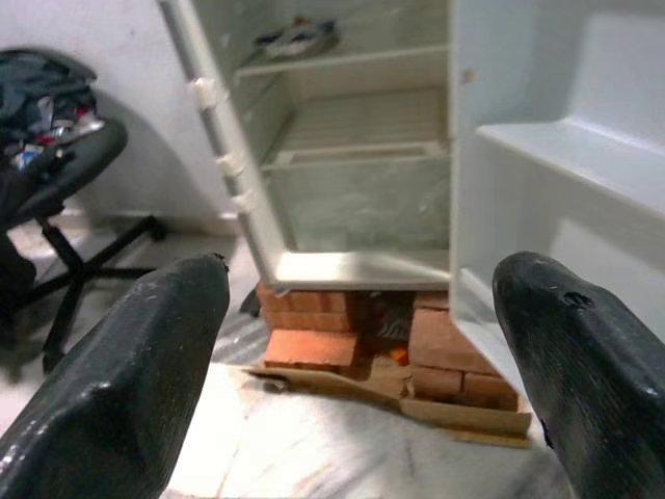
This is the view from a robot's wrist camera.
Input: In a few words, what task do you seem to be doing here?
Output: Opening or closing a fridge door
Input: I'd like the distance from the camera to the moulded white door shelves at (566, 156).
Output: The moulded white door shelves at (566, 156) sit about 40.5 centimeters away.
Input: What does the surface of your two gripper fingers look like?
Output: They are black and shiny, with a wrinkled, scuffed-looking surface.
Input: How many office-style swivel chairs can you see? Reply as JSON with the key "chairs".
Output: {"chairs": 1}
Input: How far off is the point at (423, 408) from whoever took this picture?
Output: About 84.7 centimeters from the camera.
Input: Estimate the extra distance from the camera to the point at (303, 208) compared with the point at (197, 66).
Output: 24.4 centimeters behind.
Input: i need the depth for the point at (196, 280)
Output: Roughly 8.1 centimeters.
